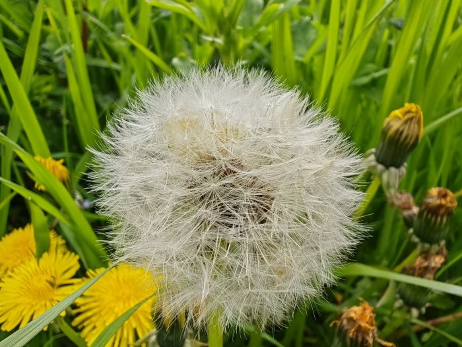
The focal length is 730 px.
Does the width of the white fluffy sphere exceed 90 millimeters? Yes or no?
no
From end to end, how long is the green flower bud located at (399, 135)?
16 millimeters
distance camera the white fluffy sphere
149 millimeters
